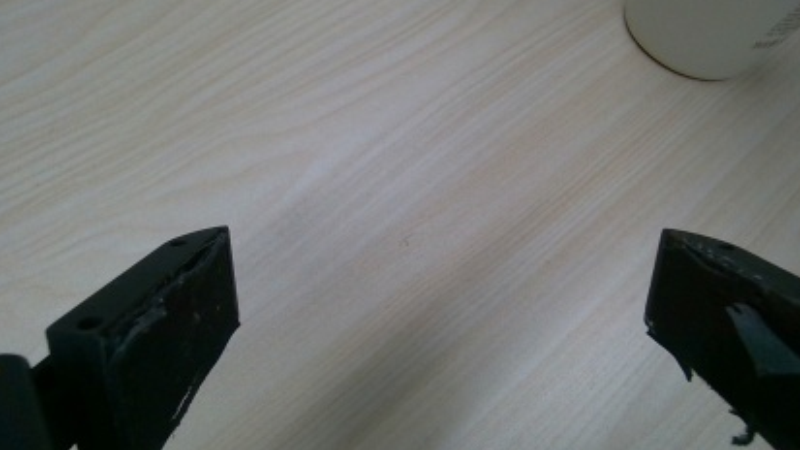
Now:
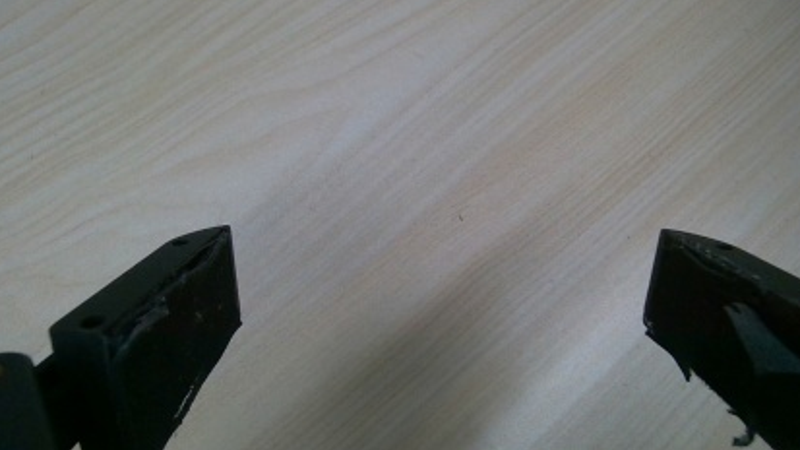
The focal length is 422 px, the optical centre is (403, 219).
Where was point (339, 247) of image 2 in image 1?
[303, 266]
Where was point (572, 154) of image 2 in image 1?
[502, 192]
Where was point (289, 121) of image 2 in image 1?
[265, 159]
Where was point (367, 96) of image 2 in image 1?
[332, 140]
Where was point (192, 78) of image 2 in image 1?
[183, 122]
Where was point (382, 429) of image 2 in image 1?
[332, 422]
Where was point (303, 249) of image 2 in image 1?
[271, 267]
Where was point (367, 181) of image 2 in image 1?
[328, 211]
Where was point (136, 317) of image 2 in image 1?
on the gripper
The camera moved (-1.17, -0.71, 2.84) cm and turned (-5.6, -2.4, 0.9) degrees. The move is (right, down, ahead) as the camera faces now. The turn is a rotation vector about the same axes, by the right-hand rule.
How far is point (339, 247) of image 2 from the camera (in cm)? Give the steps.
Same point in image 1: (303, 266)
Lens distortion: small
Corrected for the turn = (303, 266) rotated by (5.6, 2.4, -0.9) degrees = (322, 226)
Disparity in y = 226 - 247 = -21 px
Pixels from centre = 226 - 219 = 7 px
Depth = (focal length * move down - pixels from centre * move ahead) / disparity = (422 * (-0.71) - 7 * 2.84) / (-21) = (-299.62 - 19.88) / (-21) = -319.5 / (-21) = 15.2 cm
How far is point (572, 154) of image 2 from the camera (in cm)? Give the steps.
Same point in image 1: (502, 192)
Lens distortion: small
Corrected for the turn = (502, 192) rotated by (5.6, 2.4, -0.9) degrees = (521, 148)
Disparity in x = 521 - 572 = -51 px
Pixels from centre = 521 - 403 = 118 px
Depth = (focal length * move right - pixels from centre * move ahead) / disparity = (422 * (-1.17) - 118 * 2.84) / (-51) = (-493.74 - 335.12) / (-51) = -828.86 / (-51) = 16.3 cm
